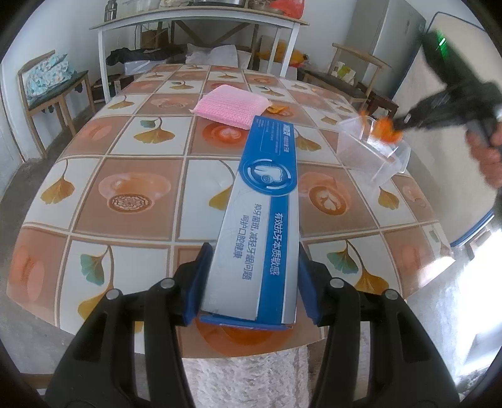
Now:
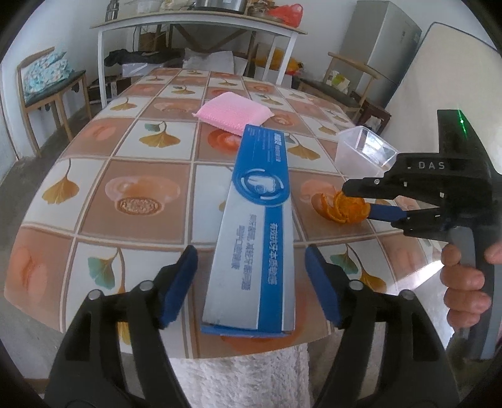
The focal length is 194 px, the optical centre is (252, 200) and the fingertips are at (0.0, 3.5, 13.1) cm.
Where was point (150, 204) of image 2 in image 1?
[140, 201]
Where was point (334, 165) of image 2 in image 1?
[336, 157]
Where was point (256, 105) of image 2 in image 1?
[254, 96]
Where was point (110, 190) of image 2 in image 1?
[103, 188]
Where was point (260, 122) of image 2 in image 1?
[259, 114]
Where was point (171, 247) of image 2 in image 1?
[158, 243]
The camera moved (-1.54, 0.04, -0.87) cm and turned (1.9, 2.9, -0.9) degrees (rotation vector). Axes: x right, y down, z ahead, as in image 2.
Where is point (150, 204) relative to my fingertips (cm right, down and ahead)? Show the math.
Match in image 1: (140, 201)
Lens distortion: too large to triangulate
Depth by eye ≈ 15.1 cm
Right of the camera ≈ -8.9 cm
Down from the camera ≈ 0.4 cm
From the fingertips = (right, down, depth) − fingertips = (-8.9, 0.4, 15.1) − (0.0, 3.5, 13.1) = (-8.9, -3.1, 2.0) cm
If I closed now, would that point be between the fingertips? no
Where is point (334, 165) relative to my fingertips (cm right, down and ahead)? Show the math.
Match in image 1: (336, 157)
Lens distortion: small
With the camera's turn undone = (336, 157) rotated by (-1.9, -2.9, 0.9) degrees = (325, 166)
Parallax in x = 325 − 334 = -9 px, too small to triangulate
Depth by eye ≈ 26.7 cm
Right of the camera ≈ 12.2 cm
Down from the camera ≈ -5.1 cm
From the fingertips = (right, down, depth) − fingertips = (12.2, -5.1, 26.7) − (0.0, 3.5, 13.1) = (12.2, -8.6, 13.6) cm
If I closed now, would that point be between the fingertips? no
